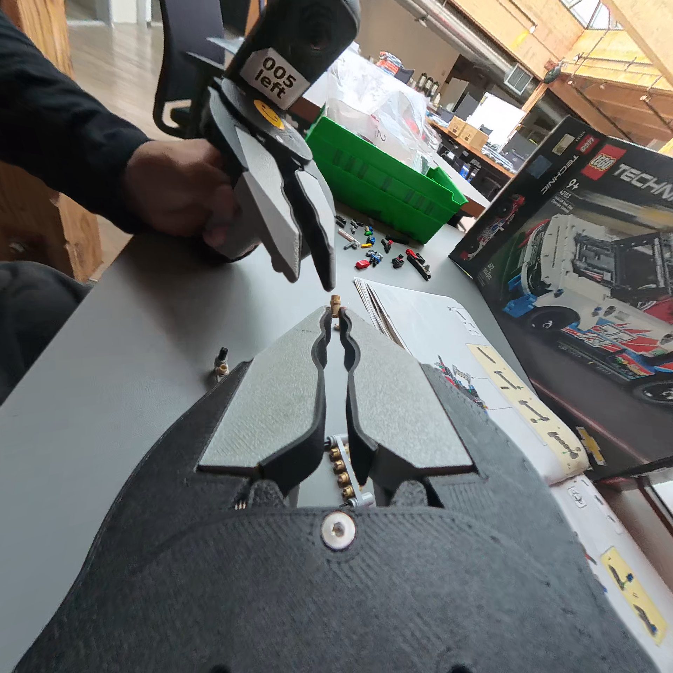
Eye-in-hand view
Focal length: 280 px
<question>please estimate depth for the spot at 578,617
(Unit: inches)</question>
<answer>1.6 inches</answer>
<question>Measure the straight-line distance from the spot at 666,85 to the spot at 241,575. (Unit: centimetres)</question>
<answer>787.6 centimetres</answer>
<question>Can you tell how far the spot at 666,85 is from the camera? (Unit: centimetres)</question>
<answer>443.1 centimetres</answer>
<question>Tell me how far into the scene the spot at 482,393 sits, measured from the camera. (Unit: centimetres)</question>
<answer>31.0 centimetres</answer>
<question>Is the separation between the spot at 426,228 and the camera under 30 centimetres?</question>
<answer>No</answer>
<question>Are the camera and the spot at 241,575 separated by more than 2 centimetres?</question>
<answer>Yes</answer>
